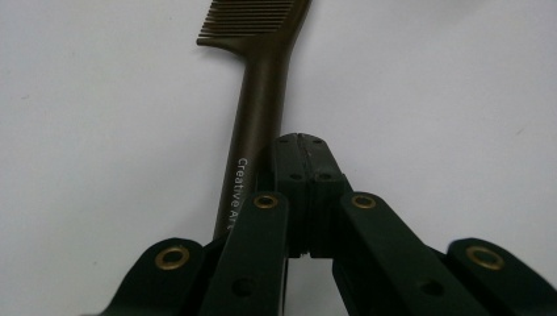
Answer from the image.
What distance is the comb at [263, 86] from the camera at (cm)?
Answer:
I'd say 11.7 centimeters.
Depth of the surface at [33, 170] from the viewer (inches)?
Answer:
Depth: 4.8 inches.
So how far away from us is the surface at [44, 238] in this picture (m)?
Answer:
It's roughly 0.113 meters from the lens.
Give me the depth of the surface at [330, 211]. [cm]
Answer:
It's roughly 7.7 centimeters from the lens.
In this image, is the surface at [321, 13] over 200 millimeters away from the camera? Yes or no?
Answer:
no
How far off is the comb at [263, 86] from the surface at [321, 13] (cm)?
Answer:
Roughly 5.9 centimeters in a straight line.
